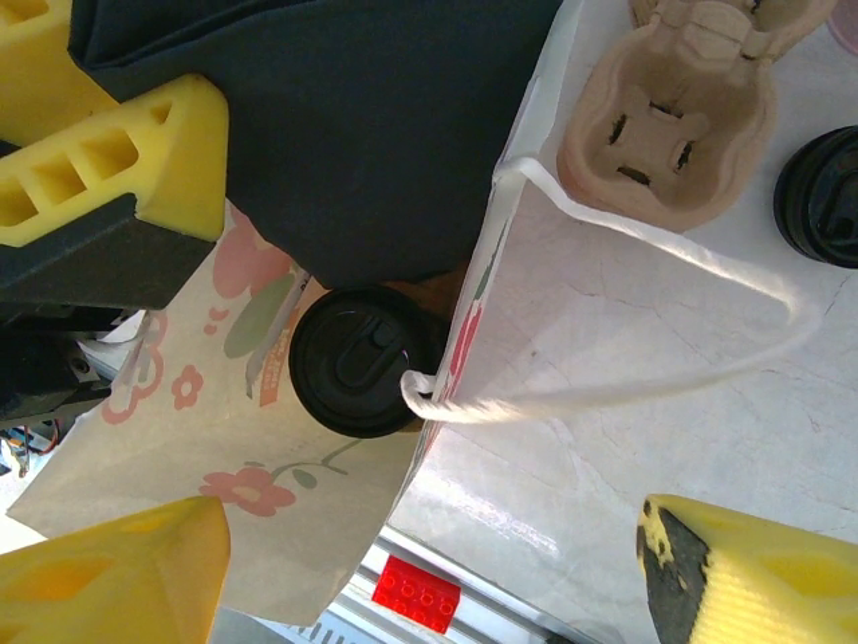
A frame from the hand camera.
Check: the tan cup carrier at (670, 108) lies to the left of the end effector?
No.

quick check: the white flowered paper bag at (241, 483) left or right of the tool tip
To grasp the white flowered paper bag at (241, 483), the jaws have to slide left.

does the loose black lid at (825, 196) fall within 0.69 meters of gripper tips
Yes.

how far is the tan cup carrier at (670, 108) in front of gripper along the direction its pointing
The fingertips would draw even with the tan cup carrier at (670, 108) after a forward move of 0.299 meters.

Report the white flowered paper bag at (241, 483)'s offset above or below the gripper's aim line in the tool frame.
The TCP, moving up or down in the tool frame to center on the white flowered paper bag at (241, 483), needs to go 0.070 meters down.

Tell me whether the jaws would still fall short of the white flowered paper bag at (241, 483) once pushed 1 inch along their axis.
Yes.

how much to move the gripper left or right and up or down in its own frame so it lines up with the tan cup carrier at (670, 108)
To line the gripper up with the tan cup carrier at (670, 108) in its own frame, it should move 0.158 meters right and 0.048 meters up.

